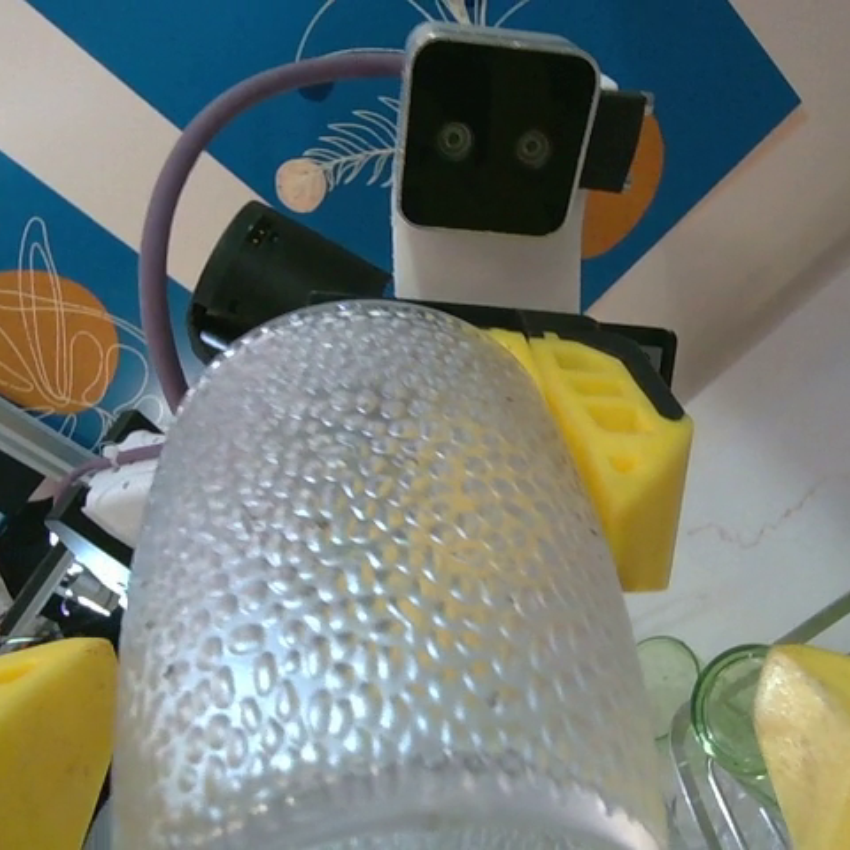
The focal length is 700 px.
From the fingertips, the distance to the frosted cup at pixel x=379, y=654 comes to 1.2 inches.
